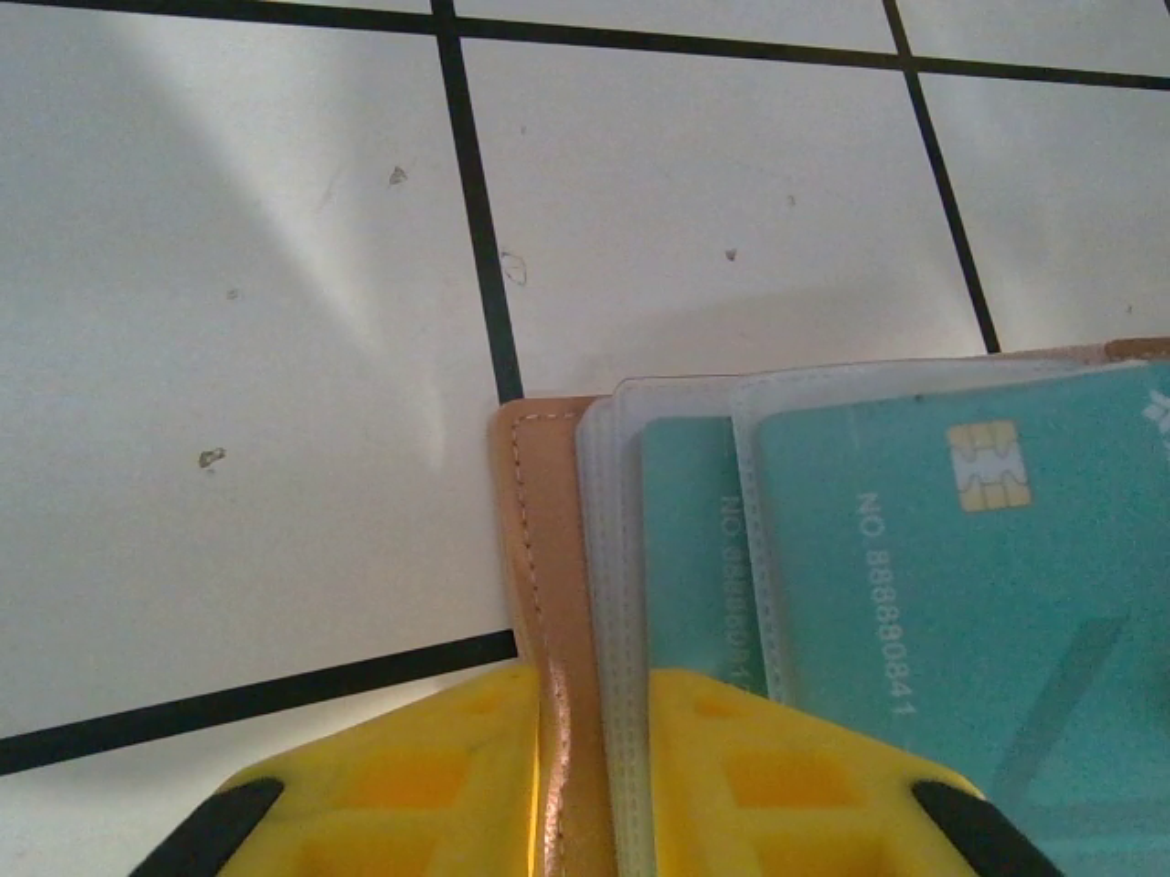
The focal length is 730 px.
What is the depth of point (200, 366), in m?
0.10
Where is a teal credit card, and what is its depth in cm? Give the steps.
Position in the image: (701, 602)
Edge pixels: (645, 565), (747, 553)
Size in the image = √((747 − 645)² + (565 − 553)²) = 103 px
Real size ≈ 1.4 cm
Distance from the camera = focal length × real size / size in the image = 730 × 1.4 / 103 = 9.9 cm
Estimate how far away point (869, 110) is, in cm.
14.7
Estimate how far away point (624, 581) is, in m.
0.10
